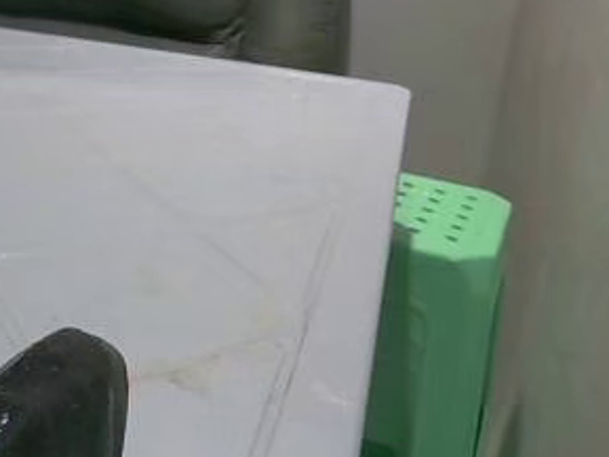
Q1. From the camera, how far is the green plastic stool at pixel (x=426, y=424)? Answer in inches. Leave out the unit.
A1. 36.3

Q2. What is the range offset of the surface at (x=454, y=228) behind the surface at (x=312, y=338)? Answer in inches. Leave out the unit.
A2. 24.2

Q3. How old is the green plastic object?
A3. I can't tell its age from the photo.

Q4. What's the 3D distance the surface at (x=454, y=228) to the green plastic stool at pixel (x=426, y=424)? Answer in inches. Leave out the unit.
A4. 8.5

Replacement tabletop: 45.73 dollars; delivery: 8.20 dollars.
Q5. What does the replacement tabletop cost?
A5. 45.73 dollars

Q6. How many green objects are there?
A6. There is one green object.

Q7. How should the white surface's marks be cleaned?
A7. Wipe gently with a damp cloth.

